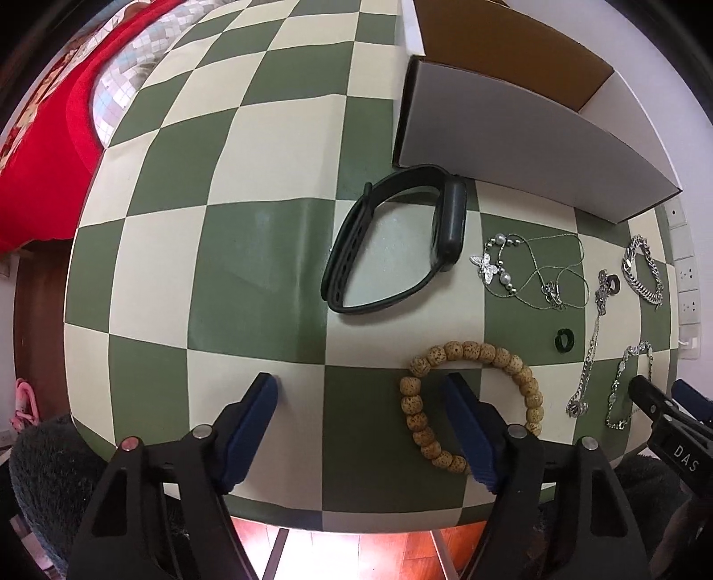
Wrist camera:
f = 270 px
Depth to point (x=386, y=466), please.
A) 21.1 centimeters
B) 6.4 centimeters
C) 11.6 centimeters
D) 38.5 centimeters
C)
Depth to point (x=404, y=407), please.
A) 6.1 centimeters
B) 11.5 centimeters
B)
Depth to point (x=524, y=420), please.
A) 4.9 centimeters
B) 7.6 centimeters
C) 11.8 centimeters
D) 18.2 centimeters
C)
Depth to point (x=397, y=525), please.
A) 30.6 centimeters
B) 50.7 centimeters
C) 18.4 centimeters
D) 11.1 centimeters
D)
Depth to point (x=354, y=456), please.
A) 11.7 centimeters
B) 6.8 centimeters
A)
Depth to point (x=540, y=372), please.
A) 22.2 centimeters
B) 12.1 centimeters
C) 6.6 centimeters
B)
